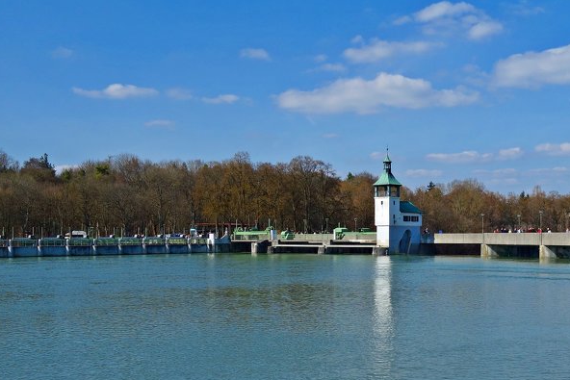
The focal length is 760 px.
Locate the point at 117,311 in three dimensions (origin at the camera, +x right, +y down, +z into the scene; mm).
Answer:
(-8227, 6122, 38990)

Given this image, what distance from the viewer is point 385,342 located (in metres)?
26.8

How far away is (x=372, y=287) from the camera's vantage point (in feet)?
179

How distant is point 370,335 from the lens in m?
29.0

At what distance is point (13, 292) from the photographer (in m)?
50.1

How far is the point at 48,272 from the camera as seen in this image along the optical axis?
7298cm

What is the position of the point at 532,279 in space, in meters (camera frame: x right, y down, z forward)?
(20.37, 7.31, 60.36)

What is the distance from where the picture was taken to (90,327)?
32.5m

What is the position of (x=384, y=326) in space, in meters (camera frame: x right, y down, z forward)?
(4.23, 5.80, 31.72)

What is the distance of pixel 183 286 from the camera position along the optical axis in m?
56.8

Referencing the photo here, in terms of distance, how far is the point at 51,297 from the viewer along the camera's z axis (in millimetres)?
46851

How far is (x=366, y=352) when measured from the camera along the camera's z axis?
80.8 feet
